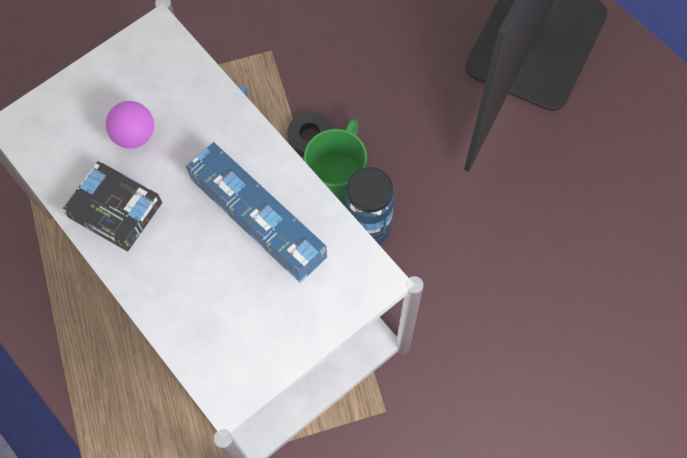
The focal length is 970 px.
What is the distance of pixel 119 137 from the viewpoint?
112.8 centimetres

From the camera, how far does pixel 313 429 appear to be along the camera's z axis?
52.37 inches

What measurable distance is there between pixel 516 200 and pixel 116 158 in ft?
1.988

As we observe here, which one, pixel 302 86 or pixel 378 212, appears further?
pixel 302 86

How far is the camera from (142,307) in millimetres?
1097

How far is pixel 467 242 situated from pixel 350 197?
0.226 metres

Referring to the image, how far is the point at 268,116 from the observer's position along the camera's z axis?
1507 mm

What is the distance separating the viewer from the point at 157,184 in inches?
45.36

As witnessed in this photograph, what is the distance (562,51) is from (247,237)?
677 millimetres

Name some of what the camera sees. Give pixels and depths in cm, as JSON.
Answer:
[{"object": "mug", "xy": [336, 157], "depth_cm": 147.5}, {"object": "box", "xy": [257, 212], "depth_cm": 109.4}]

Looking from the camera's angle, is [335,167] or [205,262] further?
[335,167]

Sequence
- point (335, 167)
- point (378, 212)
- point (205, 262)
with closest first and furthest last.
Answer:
point (205, 262) → point (378, 212) → point (335, 167)

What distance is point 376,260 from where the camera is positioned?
43.88 inches

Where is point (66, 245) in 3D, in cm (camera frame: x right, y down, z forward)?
(-41.0, 2.4, 143.2)

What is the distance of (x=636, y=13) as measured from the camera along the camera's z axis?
7.602ft

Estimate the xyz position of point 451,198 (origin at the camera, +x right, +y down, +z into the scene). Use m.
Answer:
(0.162, -0.046, 1.453)

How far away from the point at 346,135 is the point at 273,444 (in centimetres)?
45.0

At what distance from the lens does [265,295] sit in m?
1.100
